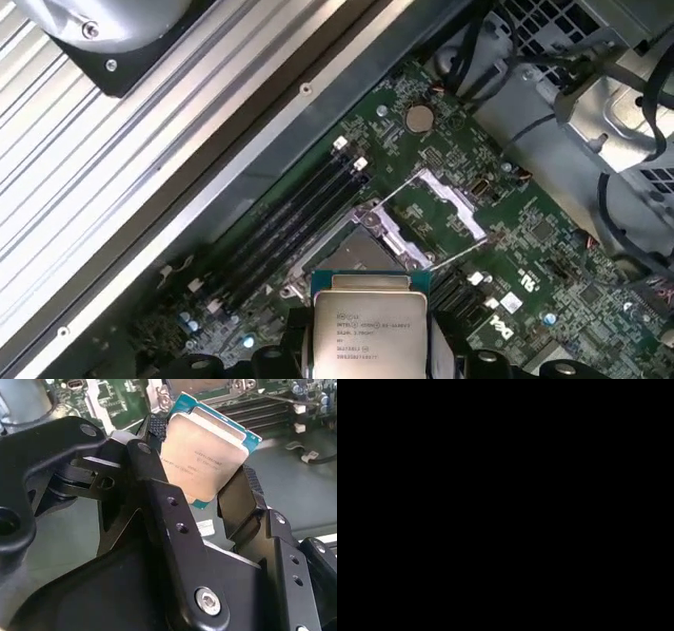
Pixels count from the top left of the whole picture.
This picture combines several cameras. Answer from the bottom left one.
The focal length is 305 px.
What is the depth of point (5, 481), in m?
0.068
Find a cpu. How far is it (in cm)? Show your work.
Pixel: (202, 456)
Edge pixels: (165, 434), (232, 475)
Size in pixels = √((232 − 165)² + (475 − 434)²) = 79 px
Real size ≈ 3.8 cm
Distance from the camera = focal length × real size ÷ size in pixels = 305 × 3.8 ÷ 79 = 14.7 cm
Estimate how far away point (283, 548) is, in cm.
9.8
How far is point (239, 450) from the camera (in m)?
0.139
